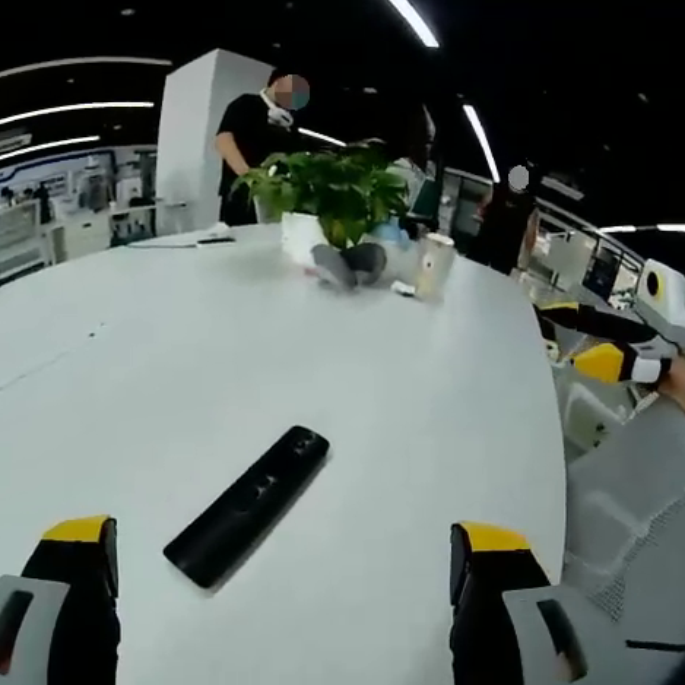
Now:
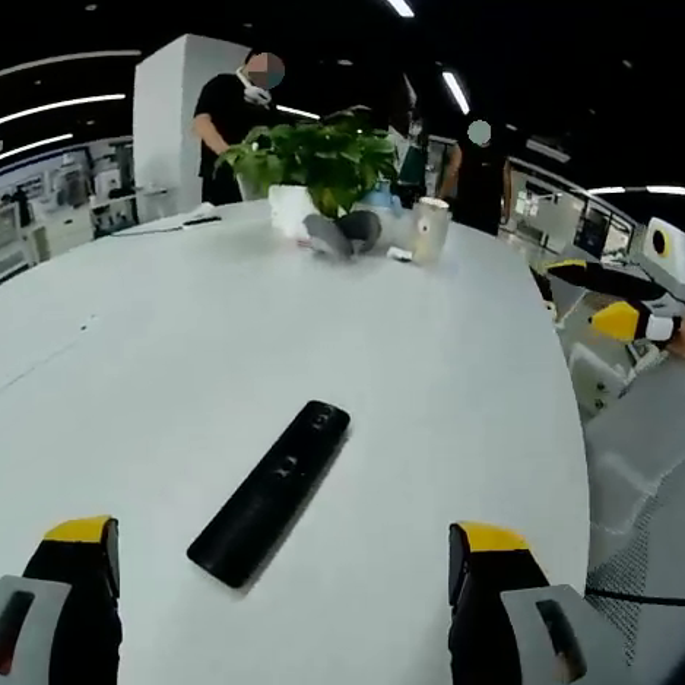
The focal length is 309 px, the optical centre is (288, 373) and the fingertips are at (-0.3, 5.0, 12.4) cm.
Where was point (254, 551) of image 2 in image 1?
[228, 556]
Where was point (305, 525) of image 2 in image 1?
[279, 536]
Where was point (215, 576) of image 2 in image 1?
[187, 575]
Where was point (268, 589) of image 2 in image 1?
[236, 593]
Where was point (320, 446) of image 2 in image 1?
[299, 468]
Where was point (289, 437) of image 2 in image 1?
[270, 458]
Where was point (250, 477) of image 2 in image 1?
[229, 491]
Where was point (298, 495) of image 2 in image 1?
[274, 510]
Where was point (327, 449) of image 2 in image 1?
[306, 470]
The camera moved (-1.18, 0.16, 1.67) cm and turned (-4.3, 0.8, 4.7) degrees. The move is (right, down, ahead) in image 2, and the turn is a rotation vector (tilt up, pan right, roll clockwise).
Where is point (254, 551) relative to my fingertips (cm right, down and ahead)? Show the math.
Match in image 1: (228, 556)
Lens distortion: too large to triangulate
Estimated depth ~ 15.2 cm
Right of the camera ~ -1.9 cm
Down from the camera ~ 10.0 cm
From the fingertips = (right, down, depth) - fingertips = (-1.9, 10.0, 15.2) - (-0.3, 5.0, 12.4) = (-1.6, 5.0, 2.8) cm
Between the fingers? no
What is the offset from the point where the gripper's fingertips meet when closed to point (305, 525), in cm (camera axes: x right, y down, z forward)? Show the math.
Match in image 1: (279, 536)
Lens distortion: too large to triangulate
Estimated depth ~ 17.5 cm
Right of the camera ~ 1.1 cm
Down from the camera ~ 9.4 cm
From the fingertips = (right, down, depth) - fingertips = (1.1, 9.4, 17.5) - (-0.3, 5.0, 12.4) = (1.4, 4.4, 5.1) cm
Between the fingers? no
